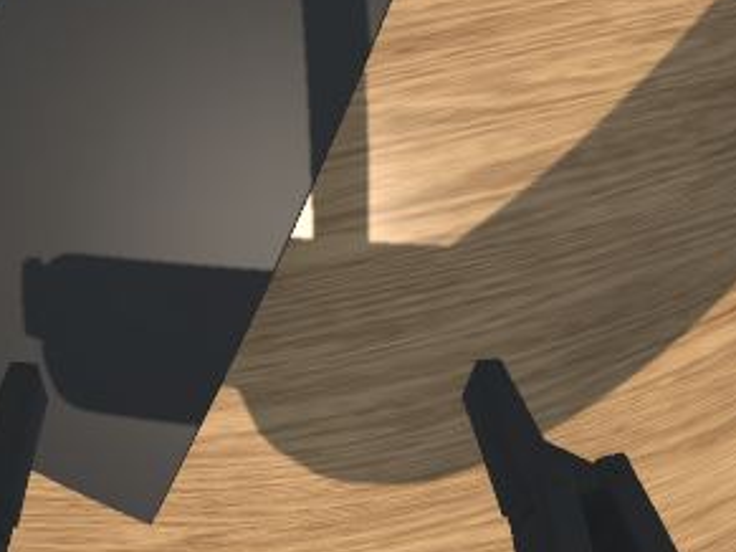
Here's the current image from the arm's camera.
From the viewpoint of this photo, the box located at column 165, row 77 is 5.5 inches away.
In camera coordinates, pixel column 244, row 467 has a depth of 7.9 inches.
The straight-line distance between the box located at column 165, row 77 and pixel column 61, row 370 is 3.7 inches.
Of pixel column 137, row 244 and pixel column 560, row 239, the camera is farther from pixel column 560, row 239.
